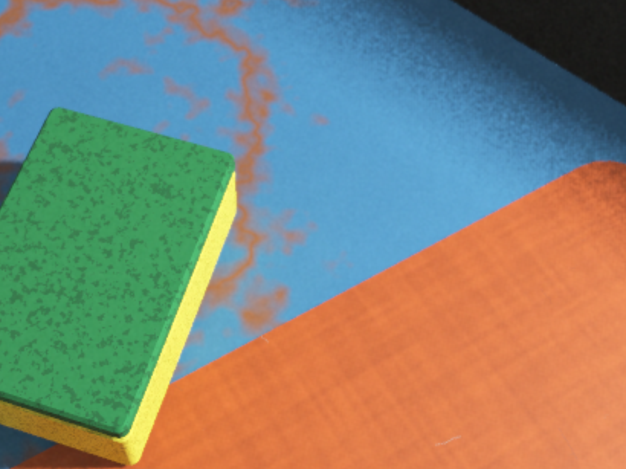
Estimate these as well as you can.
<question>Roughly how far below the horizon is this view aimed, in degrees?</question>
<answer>60°</answer>
